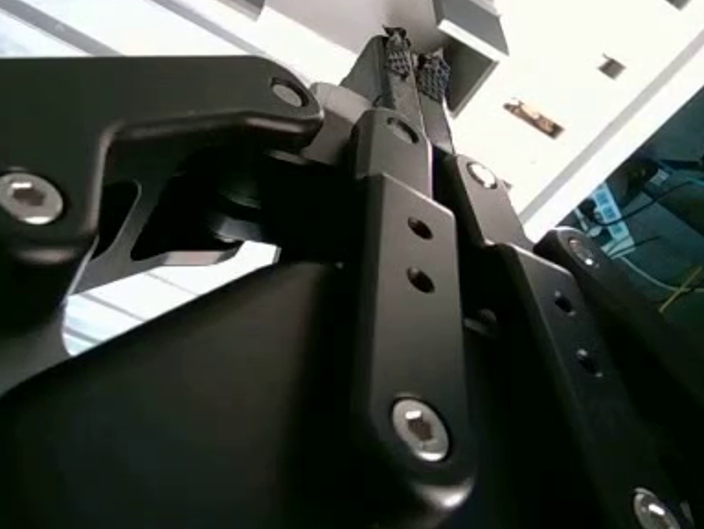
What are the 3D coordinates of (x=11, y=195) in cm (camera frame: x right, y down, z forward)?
(-3.5, -0.7, 7.4)

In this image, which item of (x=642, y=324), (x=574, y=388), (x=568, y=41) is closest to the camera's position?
(x=574, y=388)

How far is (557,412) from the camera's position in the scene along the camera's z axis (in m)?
0.086

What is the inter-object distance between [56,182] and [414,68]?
0.356ft

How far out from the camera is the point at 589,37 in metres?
0.333

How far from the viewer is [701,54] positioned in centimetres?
33.8

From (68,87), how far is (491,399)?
0.219ft

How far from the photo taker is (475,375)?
0.314ft

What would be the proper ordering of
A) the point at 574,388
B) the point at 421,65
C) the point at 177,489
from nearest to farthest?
the point at 177,489 < the point at 574,388 < the point at 421,65

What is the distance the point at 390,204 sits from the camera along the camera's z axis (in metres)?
0.101

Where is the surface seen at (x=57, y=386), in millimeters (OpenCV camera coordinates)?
(-26, 11, 64)

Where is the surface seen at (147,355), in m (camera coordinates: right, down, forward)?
(-0.020, 0.009, 0.072)

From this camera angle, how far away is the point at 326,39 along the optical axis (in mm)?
330

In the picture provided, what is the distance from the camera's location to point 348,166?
117 millimetres

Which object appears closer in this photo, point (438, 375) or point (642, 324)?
point (438, 375)

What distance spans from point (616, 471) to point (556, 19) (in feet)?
0.938

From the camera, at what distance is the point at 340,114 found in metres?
0.133

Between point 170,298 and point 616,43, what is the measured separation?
28.4 cm

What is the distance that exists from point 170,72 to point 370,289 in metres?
0.046

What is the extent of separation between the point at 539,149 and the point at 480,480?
311mm

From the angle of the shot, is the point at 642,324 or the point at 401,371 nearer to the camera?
the point at 401,371

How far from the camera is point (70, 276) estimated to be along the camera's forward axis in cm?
7.5
